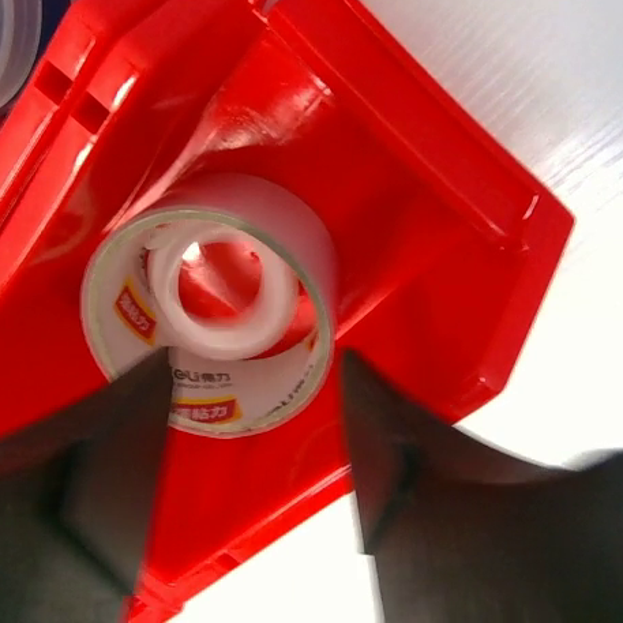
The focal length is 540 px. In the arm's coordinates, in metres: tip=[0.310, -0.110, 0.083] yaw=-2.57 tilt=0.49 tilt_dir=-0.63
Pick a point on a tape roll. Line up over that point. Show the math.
Tape roll: pixel (235, 390)
Spot straight below the gripper: (286, 292)
Error right in the picture: about -0.017 m
Error up in the picture: about -0.036 m
Picture right, in the arm's axes = (cos(yaw), sin(yaw)) = (cos(-2.57), sin(-2.57)) = (-0.841, -0.541)
Picture up, in the arm's axes = (-sin(yaw), cos(yaw)) = (0.541, -0.841)
Move = error right * picture right + error up * picture up = -0.017 * (-0.841, -0.541) + (-0.036) * (0.541, -0.841) = (-0.005, 0.039) m
Goal = tip + move = (0.310, -0.110) + (-0.005, 0.039) = (0.305, -0.071) m
Distance to move = sqrt((-0.005)^2 + 0.039^2) = 0.039 m
Lined up before moving (within 0.02 m)? 0.039 >= 0.02, so no
